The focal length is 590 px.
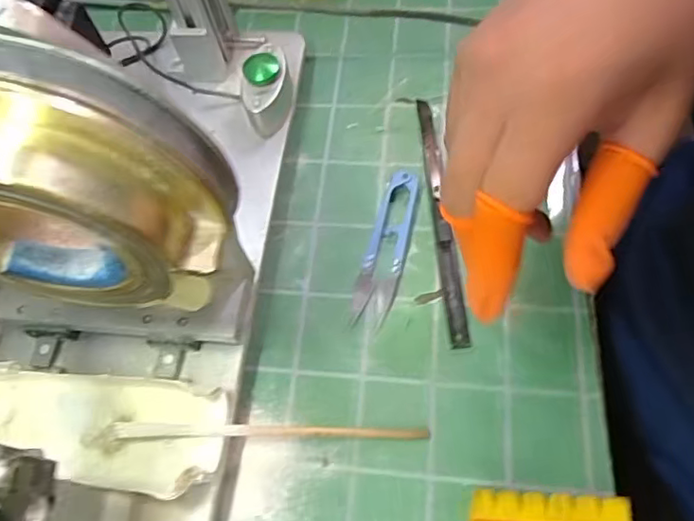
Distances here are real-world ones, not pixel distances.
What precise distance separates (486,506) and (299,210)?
20.4 centimetres

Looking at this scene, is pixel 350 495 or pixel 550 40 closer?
pixel 550 40

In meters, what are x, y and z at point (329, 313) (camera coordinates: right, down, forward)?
(-0.010, 0.031, 0.343)

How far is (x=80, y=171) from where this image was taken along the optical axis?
0.173 meters

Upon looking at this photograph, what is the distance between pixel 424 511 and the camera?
0.289 metres

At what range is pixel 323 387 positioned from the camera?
1.059 ft

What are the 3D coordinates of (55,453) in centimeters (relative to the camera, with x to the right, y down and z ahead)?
(-15.0, 9.9, 30.0)

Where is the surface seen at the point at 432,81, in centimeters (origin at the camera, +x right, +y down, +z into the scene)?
(6.0, -12.6, 41.2)

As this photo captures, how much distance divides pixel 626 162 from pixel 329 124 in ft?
0.754

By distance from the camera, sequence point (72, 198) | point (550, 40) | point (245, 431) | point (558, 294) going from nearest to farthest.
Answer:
point (72, 198), point (550, 40), point (245, 431), point (558, 294)

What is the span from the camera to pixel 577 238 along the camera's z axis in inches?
8.83

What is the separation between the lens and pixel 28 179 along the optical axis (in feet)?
0.541

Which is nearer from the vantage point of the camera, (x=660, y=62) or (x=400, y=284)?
(x=660, y=62)

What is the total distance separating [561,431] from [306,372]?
138 millimetres

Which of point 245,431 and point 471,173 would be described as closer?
point 471,173

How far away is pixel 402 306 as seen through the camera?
1.112ft

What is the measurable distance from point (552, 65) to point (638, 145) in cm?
5.0

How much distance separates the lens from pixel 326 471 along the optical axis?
11.89 inches

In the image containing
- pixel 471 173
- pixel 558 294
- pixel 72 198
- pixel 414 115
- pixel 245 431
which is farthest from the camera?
pixel 414 115

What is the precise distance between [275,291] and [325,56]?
7.50 inches

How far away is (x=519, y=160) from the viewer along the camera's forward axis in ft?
0.663

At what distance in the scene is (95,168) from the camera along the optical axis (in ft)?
0.577
